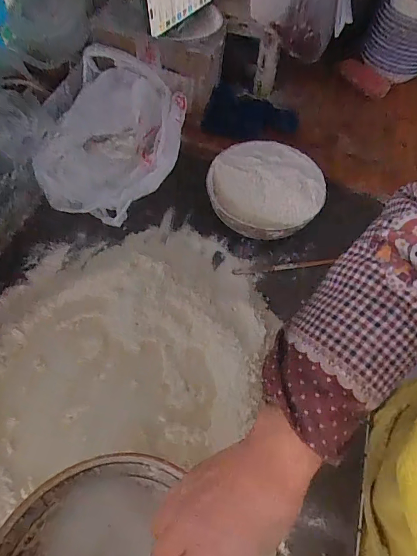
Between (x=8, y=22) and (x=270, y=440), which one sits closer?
(x=270, y=440)

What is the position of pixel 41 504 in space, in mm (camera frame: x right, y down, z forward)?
(-150, 203, 346)

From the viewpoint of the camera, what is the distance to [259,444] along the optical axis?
0.931 feet

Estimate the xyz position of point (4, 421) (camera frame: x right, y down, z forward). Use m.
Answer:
(-0.239, 0.169, 0.453)

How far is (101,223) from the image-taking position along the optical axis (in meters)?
0.614

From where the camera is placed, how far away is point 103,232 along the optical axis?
0.612 metres

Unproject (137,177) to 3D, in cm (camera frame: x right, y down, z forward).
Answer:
(-11.5, -16.2, 62.2)

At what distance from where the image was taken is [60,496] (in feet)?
1.169

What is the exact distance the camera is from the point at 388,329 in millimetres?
279

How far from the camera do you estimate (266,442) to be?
0.283 metres

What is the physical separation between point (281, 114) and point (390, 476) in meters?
0.640

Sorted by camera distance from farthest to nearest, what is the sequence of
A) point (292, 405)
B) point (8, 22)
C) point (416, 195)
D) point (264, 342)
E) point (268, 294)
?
point (8, 22) → point (268, 294) → point (264, 342) → point (416, 195) → point (292, 405)

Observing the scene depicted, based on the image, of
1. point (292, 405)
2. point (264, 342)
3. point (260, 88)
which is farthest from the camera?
point (260, 88)

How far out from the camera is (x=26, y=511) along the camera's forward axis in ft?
1.110

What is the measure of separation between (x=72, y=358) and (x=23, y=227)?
9.00 inches

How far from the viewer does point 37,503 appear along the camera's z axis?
0.344 metres

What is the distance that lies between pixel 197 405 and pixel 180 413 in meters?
0.022

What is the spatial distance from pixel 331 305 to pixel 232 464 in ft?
0.468

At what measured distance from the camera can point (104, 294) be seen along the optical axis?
1.808ft

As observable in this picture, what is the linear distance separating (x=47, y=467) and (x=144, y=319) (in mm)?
208

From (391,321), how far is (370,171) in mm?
520

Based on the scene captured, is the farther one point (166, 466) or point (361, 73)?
point (361, 73)

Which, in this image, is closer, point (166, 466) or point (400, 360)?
point (400, 360)
